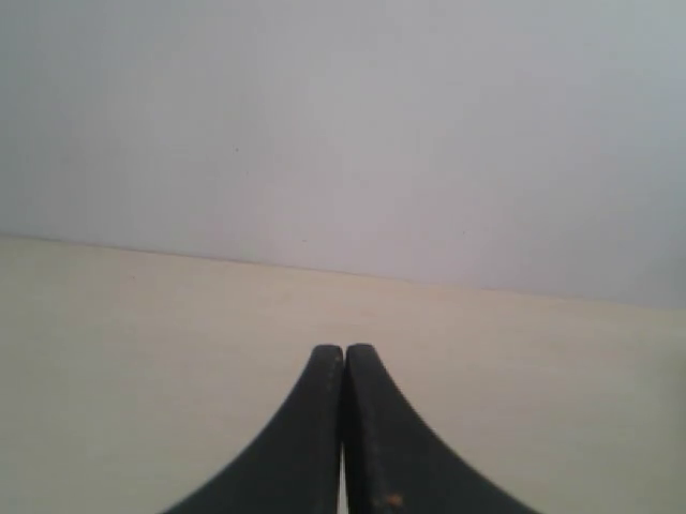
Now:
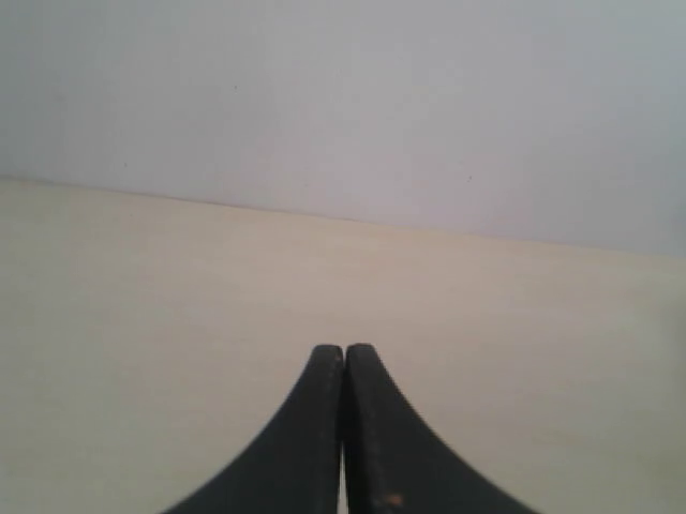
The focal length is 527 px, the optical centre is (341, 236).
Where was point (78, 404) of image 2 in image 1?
[84, 468]
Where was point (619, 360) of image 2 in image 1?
[614, 415]
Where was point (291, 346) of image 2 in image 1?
hidden
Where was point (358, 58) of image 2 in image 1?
[354, 122]
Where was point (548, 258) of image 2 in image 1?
[543, 310]
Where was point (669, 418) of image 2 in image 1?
[664, 474]
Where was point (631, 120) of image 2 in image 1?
[617, 177]
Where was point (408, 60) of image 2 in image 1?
[402, 123]
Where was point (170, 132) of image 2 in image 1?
[175, 191]
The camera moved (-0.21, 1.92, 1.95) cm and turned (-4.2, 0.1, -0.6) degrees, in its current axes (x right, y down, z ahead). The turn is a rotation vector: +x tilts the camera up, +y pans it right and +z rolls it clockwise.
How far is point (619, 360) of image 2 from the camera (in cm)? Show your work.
Same point in image 1: (614, 415)
Lens distortion: small
Without the rotation = (614, 415) rotated by (4.2, -0.1, 0.6) degrees = (605, 375)
Disparity in y = 375 - 360 = 15 px
Pixels from centre = 375 - 236 = 139 px
Depth = (focal length * move down - pixels from centre * move ahead) / disparity = (527 * 1.92 - 139 * 1.95) / 15 = (1011.84 - 271.05) / 15 = 740.79 / 15 = 49.4 cm
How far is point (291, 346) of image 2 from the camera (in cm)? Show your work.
Same point in image 1: hidden, so can't triangulate
Estimated depth ≈ 46.8 cm
